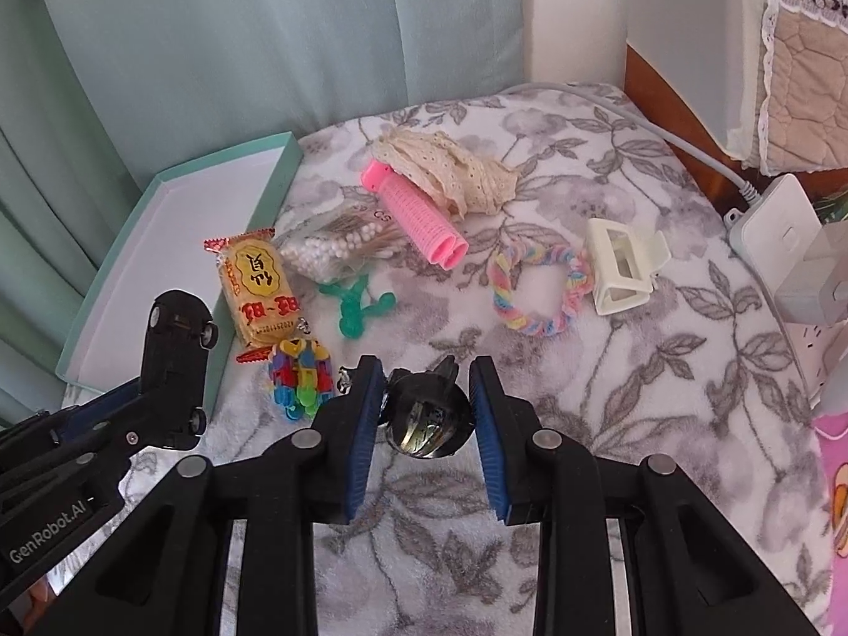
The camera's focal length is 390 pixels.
Q: For the green toy and the floral grey-and-white cloth, whose distance to the camera is larger? Answer in JSON.
A: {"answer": "green toy"}
Q: Does the pink comb at pixel (405, 201) measure wider than 1 centimeter across? Answer in JSON.
A: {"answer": true}
Q: Say the depth of the pink comb at pixel (405, 201). (Unit: centimeters) Roughly is fine. Answer in JSON.
A: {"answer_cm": 24}
